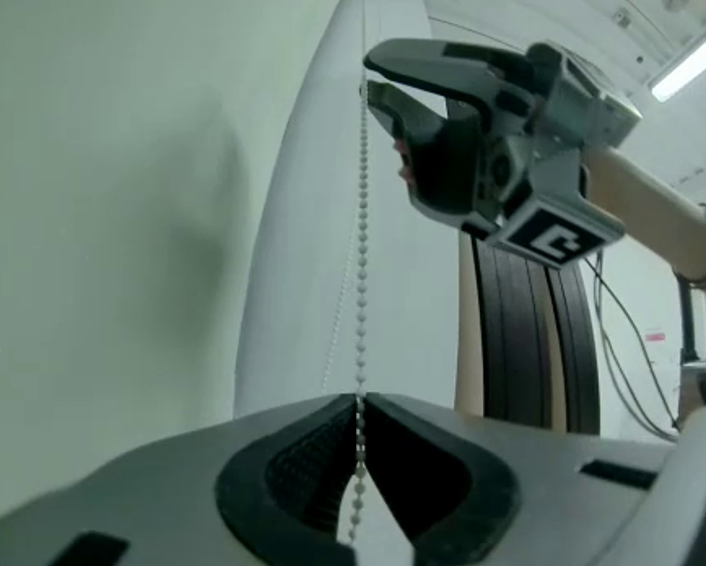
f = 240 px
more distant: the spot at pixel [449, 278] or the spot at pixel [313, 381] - The spot at pixel [449, 278].
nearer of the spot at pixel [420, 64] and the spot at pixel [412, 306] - The spot at pixel [420, 64].
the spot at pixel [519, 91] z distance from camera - 4.2 in.
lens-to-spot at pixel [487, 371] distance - 13.9 in.
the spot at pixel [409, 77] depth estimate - 4.9 in.
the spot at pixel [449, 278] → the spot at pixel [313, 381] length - 7.8 in.
